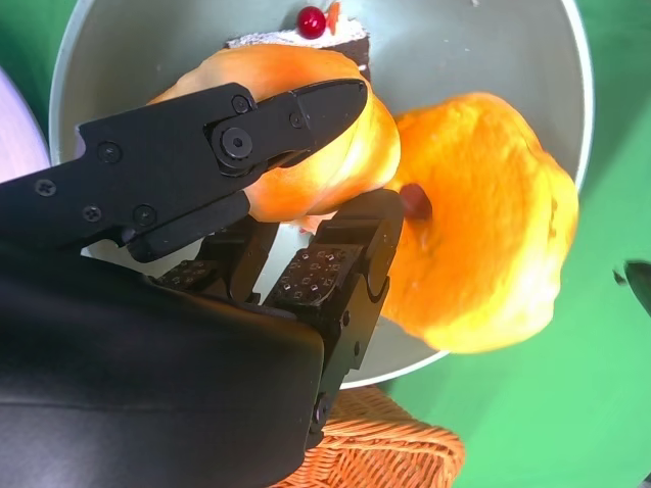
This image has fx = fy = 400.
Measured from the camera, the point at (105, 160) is 7cm away.
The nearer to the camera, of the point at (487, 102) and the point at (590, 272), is the point at (487, 102).
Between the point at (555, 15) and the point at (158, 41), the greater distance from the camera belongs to the point at (158, 41).
